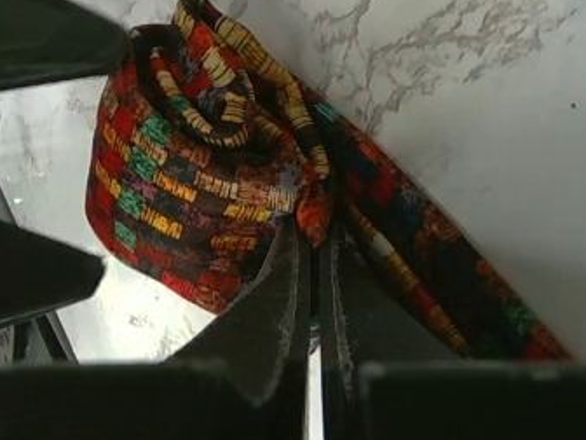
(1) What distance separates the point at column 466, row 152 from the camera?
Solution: 4.8 in.
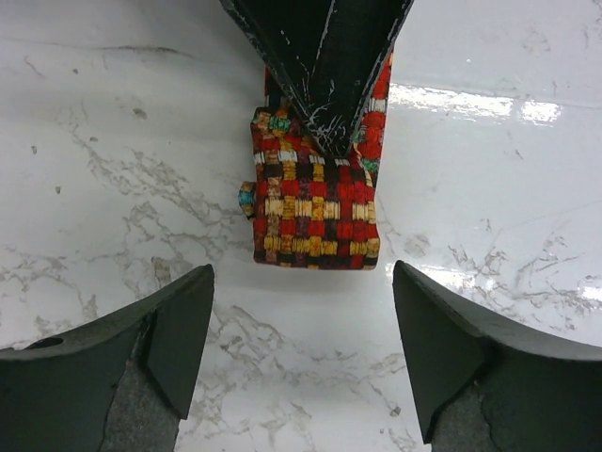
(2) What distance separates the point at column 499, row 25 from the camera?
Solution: 6.9 in.
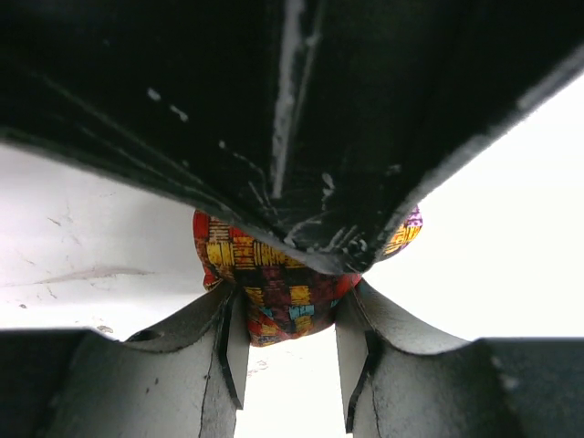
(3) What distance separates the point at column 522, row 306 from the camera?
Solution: 7.6 in.
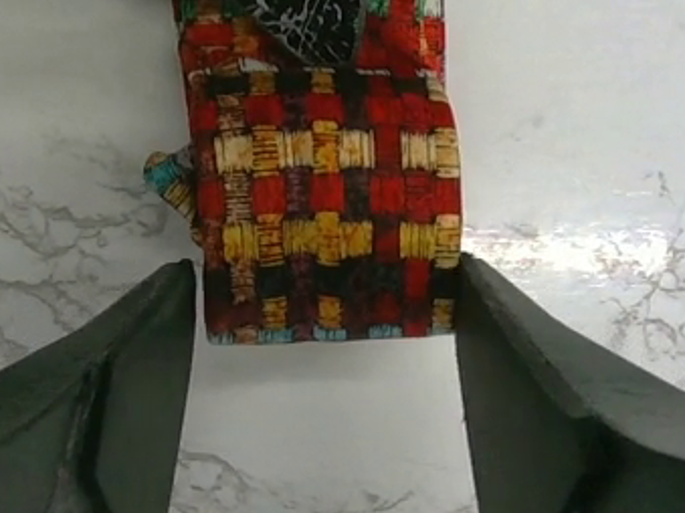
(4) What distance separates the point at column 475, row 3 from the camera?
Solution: 6.9 in.
